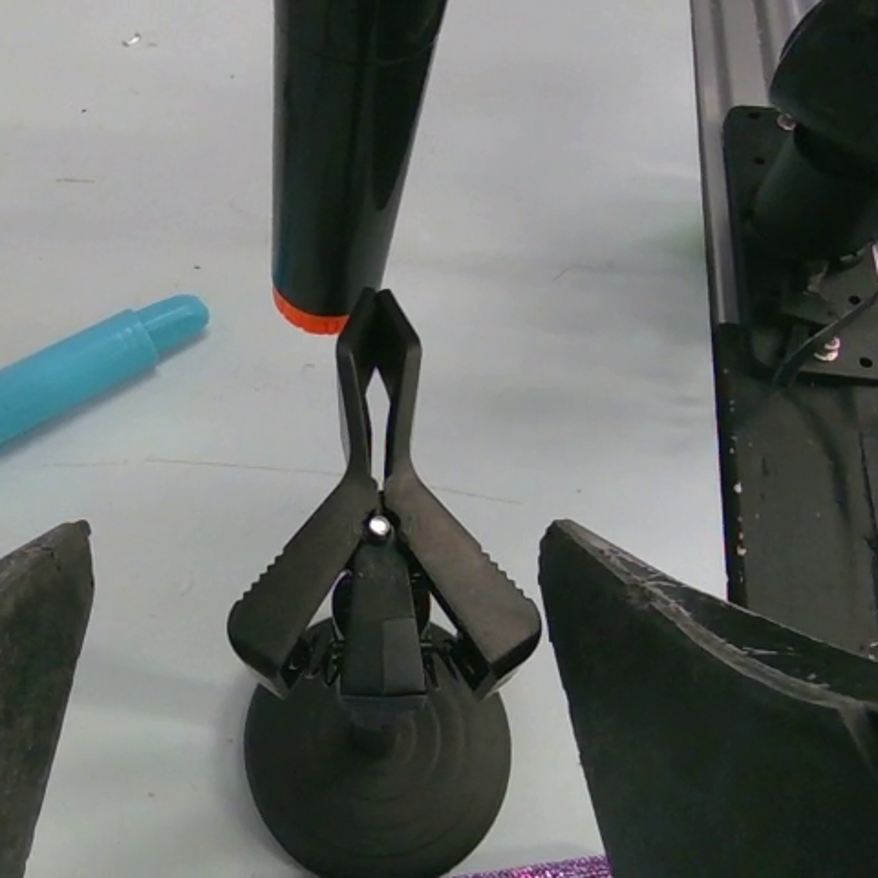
Taken left-right from the claw, the black round-based stand @ 374,770 is located 2.1 centimeters to the right.
Taken left-right from the claw, the black spring clip @ 438,560 is located 2.1 centimeters to the right.
Along the tool axis, the black round-based stand @ 374,770 sits beyond the tool tip by 1.7 centimeters.
